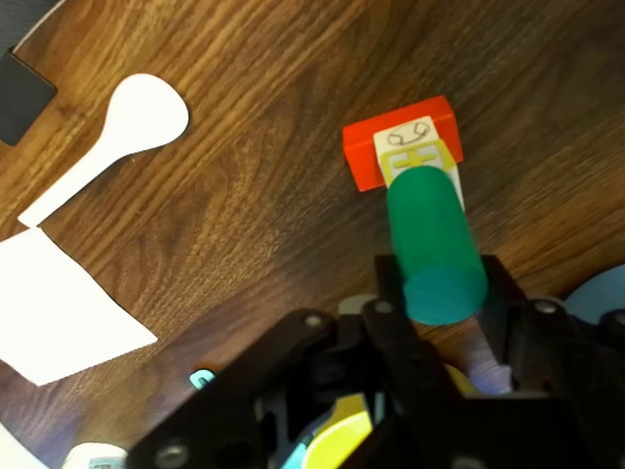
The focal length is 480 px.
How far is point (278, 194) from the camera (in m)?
0.301
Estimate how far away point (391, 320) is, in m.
0.121
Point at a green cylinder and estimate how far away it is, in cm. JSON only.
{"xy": [432, 225], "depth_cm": 16.2}
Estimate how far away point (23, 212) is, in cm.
30.2
